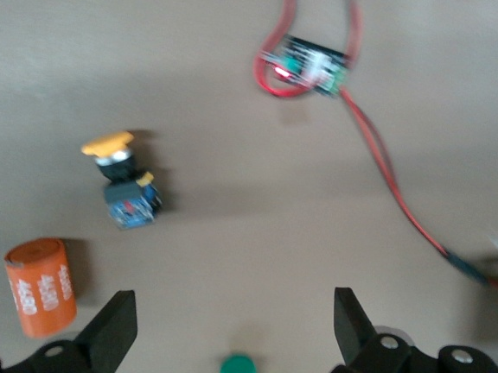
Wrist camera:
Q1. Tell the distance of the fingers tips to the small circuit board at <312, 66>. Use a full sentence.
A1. From the fingertips, the distance to the small circuit board at <312, 66> comes to 7.1 inches.

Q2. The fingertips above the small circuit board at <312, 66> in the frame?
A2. No.

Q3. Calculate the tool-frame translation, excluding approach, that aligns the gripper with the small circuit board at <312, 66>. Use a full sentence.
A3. To line the gripper up with the small circuit board at <312, 66> in its own frame, it should move 2.0 inches to the right and 5.3 inches up.

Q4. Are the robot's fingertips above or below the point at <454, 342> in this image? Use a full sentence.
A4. In the image, the robot's fingertips are above the point at <454, 342>.

